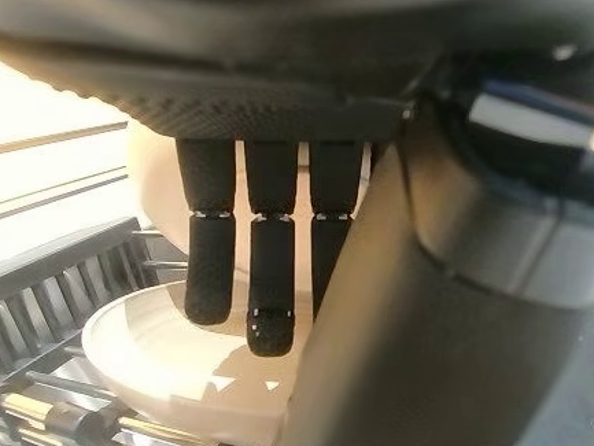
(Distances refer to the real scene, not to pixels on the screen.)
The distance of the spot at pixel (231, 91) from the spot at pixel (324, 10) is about 1.8 cm.
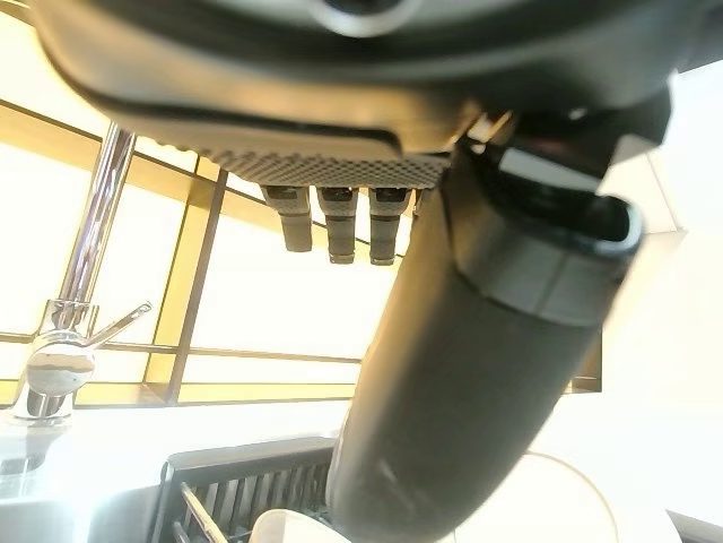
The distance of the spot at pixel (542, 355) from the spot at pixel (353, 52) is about 5.3 cm.
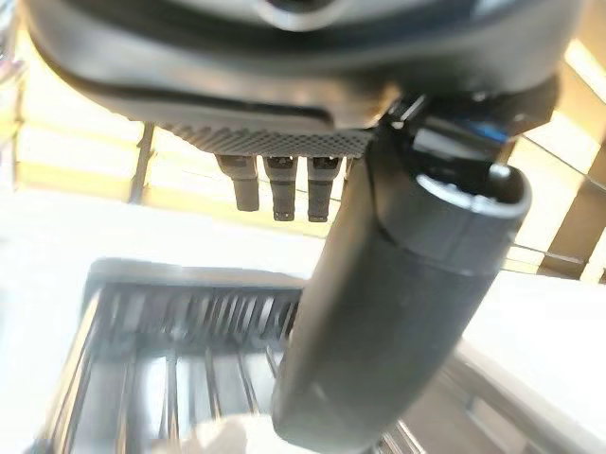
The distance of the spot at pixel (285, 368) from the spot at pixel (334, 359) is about 2.1 cm.
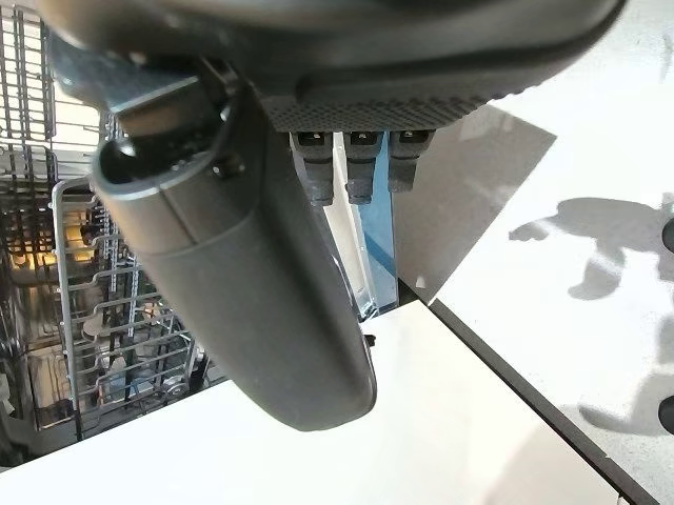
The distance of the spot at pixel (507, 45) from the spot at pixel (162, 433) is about 42.8 cm.
